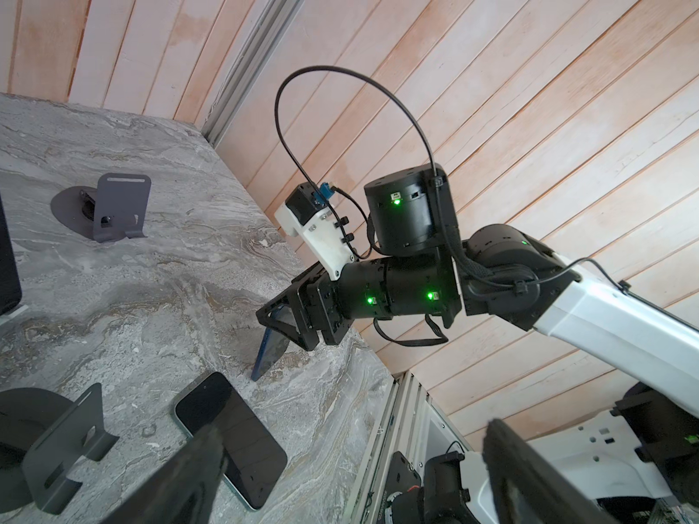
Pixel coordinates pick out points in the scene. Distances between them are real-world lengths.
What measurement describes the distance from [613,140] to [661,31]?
0.145 m

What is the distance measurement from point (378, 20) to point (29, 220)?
611 mm

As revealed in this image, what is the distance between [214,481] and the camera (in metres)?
0.086

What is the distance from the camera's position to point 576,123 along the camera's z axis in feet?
1.682

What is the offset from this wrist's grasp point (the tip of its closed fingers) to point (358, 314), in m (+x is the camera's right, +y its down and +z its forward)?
(0.008, -0.002, 0.211)

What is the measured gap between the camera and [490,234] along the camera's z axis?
277mm

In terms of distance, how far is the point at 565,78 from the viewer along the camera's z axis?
50.3 centimetres

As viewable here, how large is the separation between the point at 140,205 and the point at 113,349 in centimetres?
17.3

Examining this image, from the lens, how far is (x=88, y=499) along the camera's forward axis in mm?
246

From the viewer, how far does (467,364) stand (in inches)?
27.05

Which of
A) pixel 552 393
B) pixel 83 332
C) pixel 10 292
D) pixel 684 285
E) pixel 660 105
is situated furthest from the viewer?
pixel 552 393

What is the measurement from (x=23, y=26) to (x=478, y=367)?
0.921 metres

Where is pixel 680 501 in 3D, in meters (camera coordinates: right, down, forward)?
(0.318, 0.214, 0.271)

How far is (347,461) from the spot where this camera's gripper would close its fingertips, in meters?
0.424

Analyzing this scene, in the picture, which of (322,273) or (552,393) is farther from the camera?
(552,393)

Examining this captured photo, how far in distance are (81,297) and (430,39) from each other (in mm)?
652

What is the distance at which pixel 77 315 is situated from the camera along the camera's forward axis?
31.6 cm

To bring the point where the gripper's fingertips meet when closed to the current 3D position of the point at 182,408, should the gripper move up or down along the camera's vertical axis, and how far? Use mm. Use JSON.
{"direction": "down", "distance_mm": 99}

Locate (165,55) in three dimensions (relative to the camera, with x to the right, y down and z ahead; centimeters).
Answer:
(-32.3, -33.8, 52.9)

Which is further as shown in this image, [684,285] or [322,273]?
[684,285]

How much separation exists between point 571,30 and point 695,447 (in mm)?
560

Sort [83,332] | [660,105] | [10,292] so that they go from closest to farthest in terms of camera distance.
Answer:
[10,292]
[83,332]
[660,105]

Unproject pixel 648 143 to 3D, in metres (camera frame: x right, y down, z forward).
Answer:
(0.494, -0.183, 0.486)

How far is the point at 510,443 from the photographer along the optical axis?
0.078m

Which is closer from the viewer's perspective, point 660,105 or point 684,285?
point 660,105

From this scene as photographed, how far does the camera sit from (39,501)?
212 millimetres

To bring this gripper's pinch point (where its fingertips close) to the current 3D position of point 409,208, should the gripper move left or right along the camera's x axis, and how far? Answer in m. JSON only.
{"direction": "right", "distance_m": 0.048}
